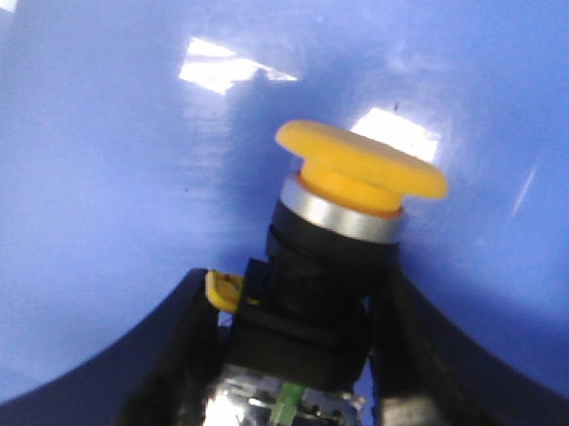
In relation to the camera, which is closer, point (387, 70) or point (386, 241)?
point (386, 241)

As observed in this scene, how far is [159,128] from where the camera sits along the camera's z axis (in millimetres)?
133

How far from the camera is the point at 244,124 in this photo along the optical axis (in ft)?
0.43

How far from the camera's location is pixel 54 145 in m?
0.14

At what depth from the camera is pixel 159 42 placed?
12.8 centimetres

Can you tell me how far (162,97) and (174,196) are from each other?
0.090 ft

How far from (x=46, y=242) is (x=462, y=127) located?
0.398 ft

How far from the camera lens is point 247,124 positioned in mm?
131

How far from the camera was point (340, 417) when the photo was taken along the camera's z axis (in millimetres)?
114

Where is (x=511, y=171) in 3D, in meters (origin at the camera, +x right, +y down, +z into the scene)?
(0.061, -0.011, 0.129)

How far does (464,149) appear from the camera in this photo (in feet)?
0.42

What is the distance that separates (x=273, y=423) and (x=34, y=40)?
0.379 feet

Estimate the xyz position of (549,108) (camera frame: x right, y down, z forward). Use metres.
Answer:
(0.070, -0.028, 0.125)

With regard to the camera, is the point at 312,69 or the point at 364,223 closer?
the point at 364,223

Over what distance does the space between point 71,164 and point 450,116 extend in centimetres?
10.5

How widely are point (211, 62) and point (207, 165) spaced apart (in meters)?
0.03

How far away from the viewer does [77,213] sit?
0.14 meters

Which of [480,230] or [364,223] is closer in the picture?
[364,223]

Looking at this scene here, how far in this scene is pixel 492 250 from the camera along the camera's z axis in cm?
13.4

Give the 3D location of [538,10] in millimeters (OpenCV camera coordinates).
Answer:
(64, -52, 120)

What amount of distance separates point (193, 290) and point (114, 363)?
32mm
